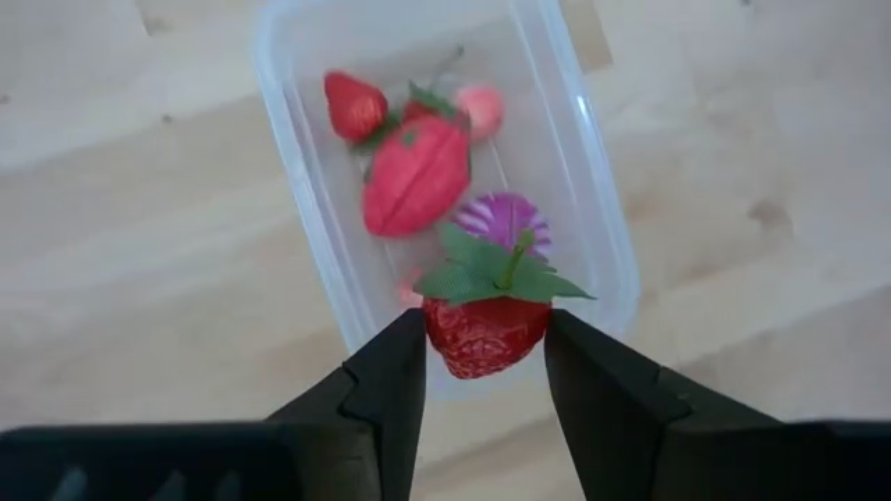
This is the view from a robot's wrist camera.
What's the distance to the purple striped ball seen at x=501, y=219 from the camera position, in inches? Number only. 8.8
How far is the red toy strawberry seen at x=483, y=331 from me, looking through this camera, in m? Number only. 0.100
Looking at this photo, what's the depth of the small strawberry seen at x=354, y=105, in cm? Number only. 22.8
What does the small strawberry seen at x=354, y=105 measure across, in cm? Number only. 3.0
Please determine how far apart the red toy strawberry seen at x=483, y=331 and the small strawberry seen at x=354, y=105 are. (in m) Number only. 0.167
